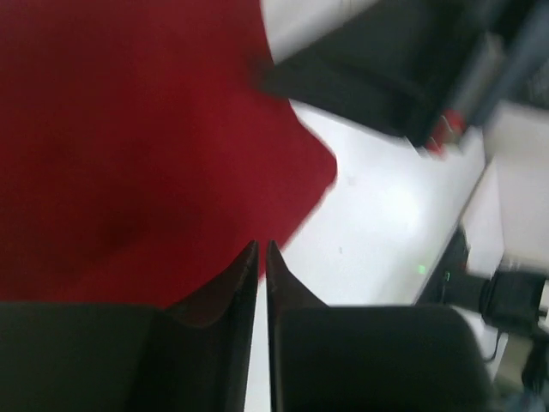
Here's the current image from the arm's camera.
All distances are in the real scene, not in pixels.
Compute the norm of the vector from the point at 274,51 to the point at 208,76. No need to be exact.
Roughly 10 centimetres.

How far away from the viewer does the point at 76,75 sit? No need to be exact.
Roughly 15 centimetres.

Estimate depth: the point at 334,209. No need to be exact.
Roughly 34 centimetres.

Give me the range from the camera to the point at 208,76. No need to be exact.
Roughly 19 centimetres.

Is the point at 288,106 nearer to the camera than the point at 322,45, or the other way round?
The point at 322,45.

